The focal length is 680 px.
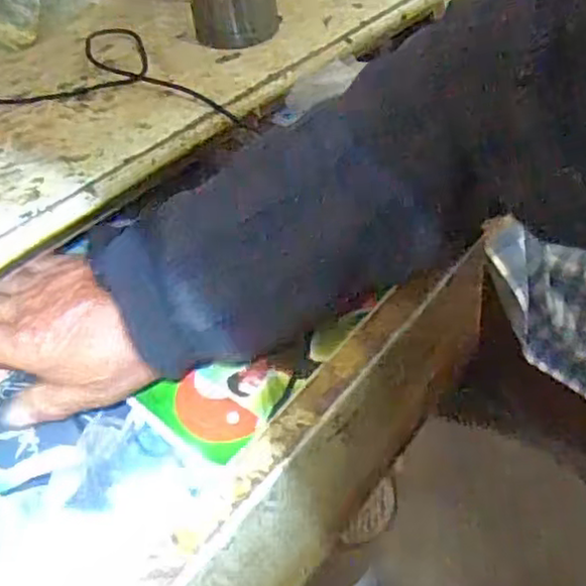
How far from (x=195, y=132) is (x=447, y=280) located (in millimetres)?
204

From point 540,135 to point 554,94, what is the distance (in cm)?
2.9

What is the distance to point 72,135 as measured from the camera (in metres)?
0.472

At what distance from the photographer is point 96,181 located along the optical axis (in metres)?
0.438

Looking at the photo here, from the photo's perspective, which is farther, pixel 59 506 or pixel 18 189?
pixel 18 189

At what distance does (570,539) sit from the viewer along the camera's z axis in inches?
41.06

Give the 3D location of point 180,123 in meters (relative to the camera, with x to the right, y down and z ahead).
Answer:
(-0.080, -0.121, 0.475)

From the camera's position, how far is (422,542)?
105.4cm

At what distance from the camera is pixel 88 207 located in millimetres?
433

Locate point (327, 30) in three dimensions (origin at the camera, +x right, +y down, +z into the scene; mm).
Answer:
(30, -229, 570)

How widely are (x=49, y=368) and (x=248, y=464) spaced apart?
0.467ft

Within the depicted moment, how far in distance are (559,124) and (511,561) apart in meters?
0.832

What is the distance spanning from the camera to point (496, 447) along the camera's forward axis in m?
1.100

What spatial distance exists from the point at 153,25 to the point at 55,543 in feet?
1.438

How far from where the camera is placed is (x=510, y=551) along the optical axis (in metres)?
1.048

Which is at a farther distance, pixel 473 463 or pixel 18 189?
pixel 473 463

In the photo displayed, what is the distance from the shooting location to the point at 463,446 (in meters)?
1.106

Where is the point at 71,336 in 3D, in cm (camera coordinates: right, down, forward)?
(-12.5, 2.2, 39.9)

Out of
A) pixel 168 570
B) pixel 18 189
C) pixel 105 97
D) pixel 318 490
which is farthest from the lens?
pixel 105 97

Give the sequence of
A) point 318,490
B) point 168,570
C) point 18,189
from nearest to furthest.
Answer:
point 168,570, point 318,490, point 18,189

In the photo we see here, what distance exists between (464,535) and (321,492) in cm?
76.2

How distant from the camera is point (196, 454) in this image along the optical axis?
0.415 meters
